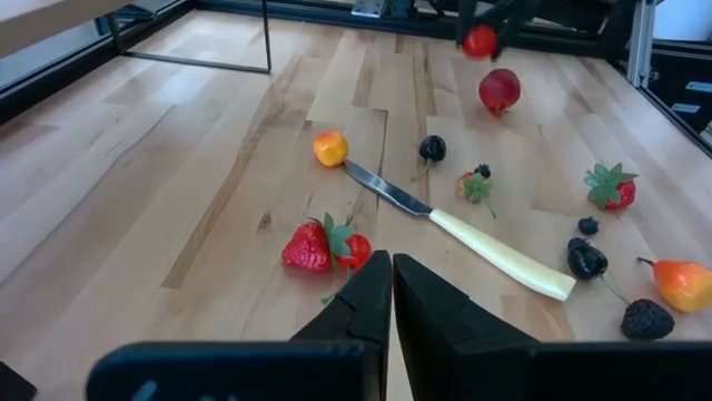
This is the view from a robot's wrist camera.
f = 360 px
**I want to know the distance between the gripper fingertips and the strawberry near <612, 194>. Reply in plain English.**
The strawberry near <612, 194> is located 28.9 cm from the end effector's fingertips.

**In the gripper's frame of reference, is the pale-handled knife near <540, 277> up or down from the jaws' axis, and how much? Reply in plain English.**
In the wrist camera image, the vertical offset of the pale-handled knife near <540, 277> from the gripper's pointing line is 7.3 cm down.

**Would you need to slide right to line up with the pale-handled knife near <540, 277>? True or false?**
True.

**How far ahead of the fingertips, along the gripper's axis, is the pale-handled knife near <540, 277>? Reply in plain English.**
Along where the gripper points, the separation between its tips and the pale-handled knife near <540, 277> is 11.3 cm.

